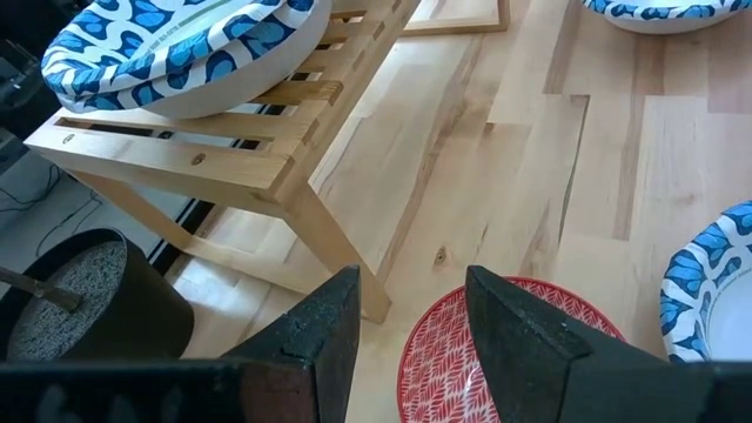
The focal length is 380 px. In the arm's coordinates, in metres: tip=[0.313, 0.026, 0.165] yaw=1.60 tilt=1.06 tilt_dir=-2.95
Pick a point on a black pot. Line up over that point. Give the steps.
Black pot: at (142, 328)
Where the gripper would land: (469, 406)
Error right in the image ≈ -0.236 m
Error up in the image ≈ 0.063 m
Image right, in the arm's axes = (cos(yaw), sin(yaw)) = (cos(1.60), sin(1.60)) = (-0.029, 1.000)
Image up, in the arm's axes = (-sin(yaw), cos(yaw)) = (-1.000, -0.029)
Move = error right × image right + error up × image up = -0.236 × (-0.029, 1.000) + 0.063 × (-1.000, -0.029) = (-0.056, -0.238) m
New position = tip + move = (0.313, 0.026) + (-0.056, -0.238) = (0.257, -0.212) m
Length of the move = √((-0.056)² + (-0.238)²) = 0.244 m
Lined up to begin with (within 0.02 m)? 0.244 ≥ 0.02, so no
